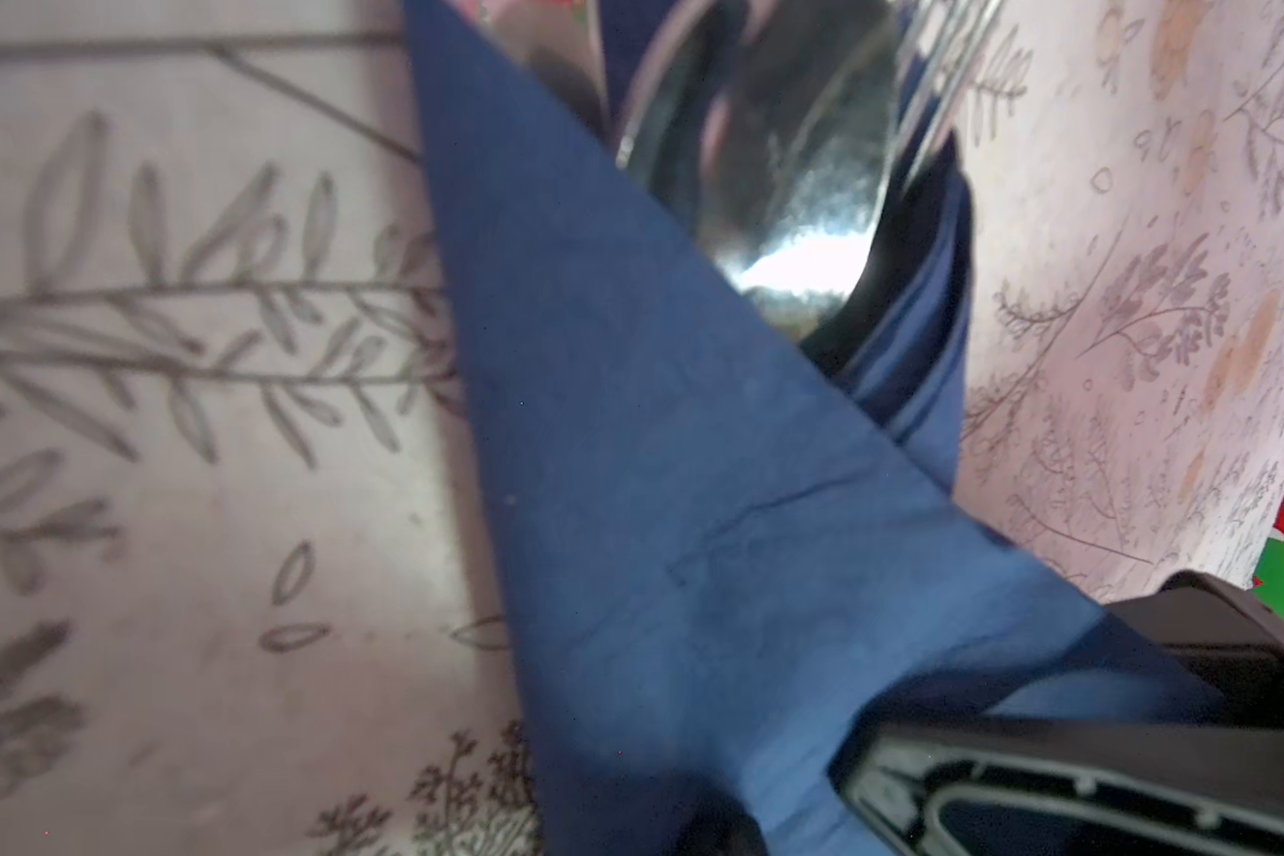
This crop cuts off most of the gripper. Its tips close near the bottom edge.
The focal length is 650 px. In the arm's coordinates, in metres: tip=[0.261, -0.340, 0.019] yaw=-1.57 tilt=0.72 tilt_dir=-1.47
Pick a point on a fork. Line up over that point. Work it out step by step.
Fork: pixel (932, 107)
Where the gripper would land: (682, 812)
Error right in the picture ≈ 0.041 m
Error up in the picture ≈ 0.093 m
Picture right, in the arm's axes = (cos(yaw), sin(yaw)) = (cos(-1.57), sin(-1.57)) = (0.001, -1.000)
Picture up, in the arm's axes = (-sin(yaw), cos(yaw)) = (1.000, 0.001)
Move = error right × picture right + error up × picture up = 0.041 × (0.001, -1.000) + 0.093 × (1.000, 0.001) = (0.093, -0.041) m
Target = tip + move = (0.261, -0.340) + (0.093, -0.041) = (0.354, -0.381) m
Length of the move = √(0.093² + (-0.041)²) = 0.102 m
Lined up already (within 0.02 m)? 0.102 ≥ 0.02, so no
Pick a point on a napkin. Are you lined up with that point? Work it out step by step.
Napkin: pixel (750, 576)
Where the gripper would land: (682, 812)
Error right in the picture ≈ 0.004 m
Error up in the picture ≈ 0.042 m
Picture right, in the arm's axes = (cos(yaw), sin(yaw)) = (cos(-1.57), sin(-1.57)) = (0.001, -1.000)
Picture up, in the arm's axes = (-sin(yaw), cos(yaw)) = (1.000, 0.001)
Move = error right × picture right + error up × picture up = 0.004 × (0.001, -1.000) + 0.042 × (1.000, 0.001) = (0.042, -0.004) m
Target = tip + move = (0.261, -0.340) + (0.042, -0.004) = (0.303, -0.344) m
Length of the move = √(0.042² + (-0.004)²) = 0.042 m
Lined up (within 0.02 m)? 0.042 ≥ 0.02, so no
